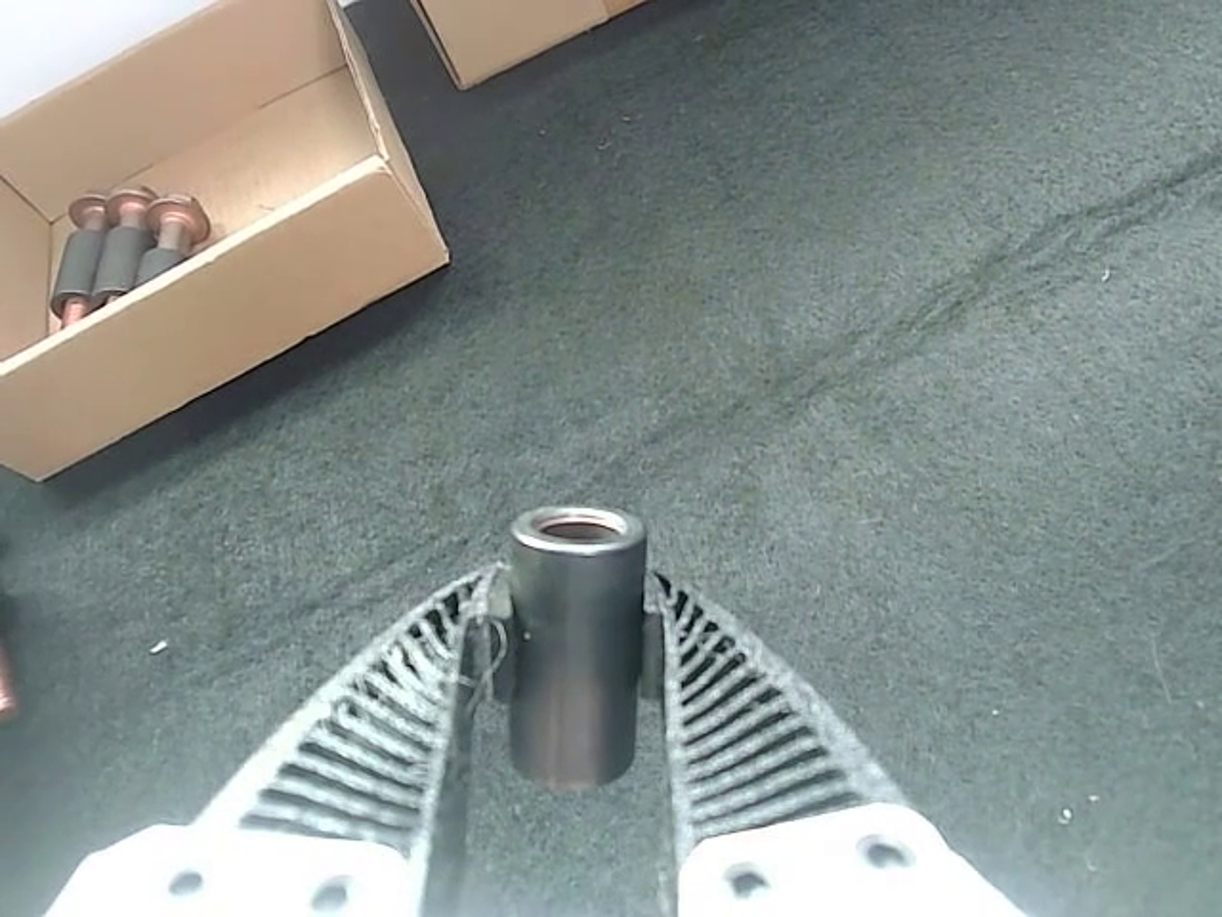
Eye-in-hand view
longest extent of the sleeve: 4.0 centimeters.
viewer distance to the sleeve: 12.0 centimeters.
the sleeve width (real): 1.9 centimeters.
